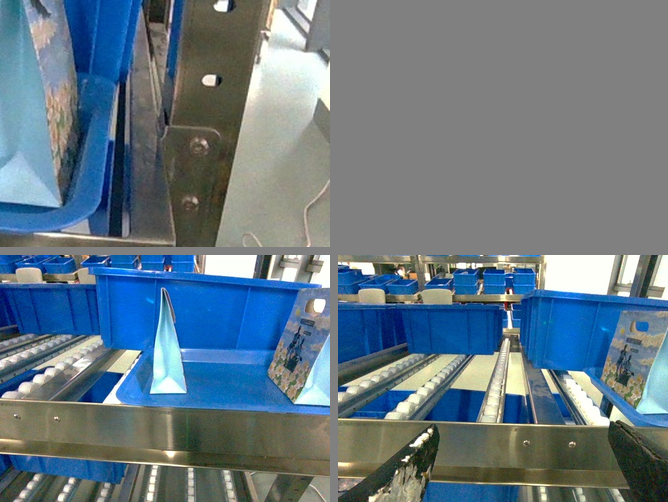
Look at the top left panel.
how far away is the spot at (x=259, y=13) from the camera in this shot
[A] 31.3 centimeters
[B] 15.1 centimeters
A
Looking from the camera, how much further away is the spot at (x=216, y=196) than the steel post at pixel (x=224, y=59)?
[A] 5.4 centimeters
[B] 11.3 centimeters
A
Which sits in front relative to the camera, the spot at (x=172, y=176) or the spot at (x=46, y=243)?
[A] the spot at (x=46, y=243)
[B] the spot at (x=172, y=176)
A
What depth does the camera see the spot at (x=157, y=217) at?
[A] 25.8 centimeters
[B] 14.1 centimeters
A
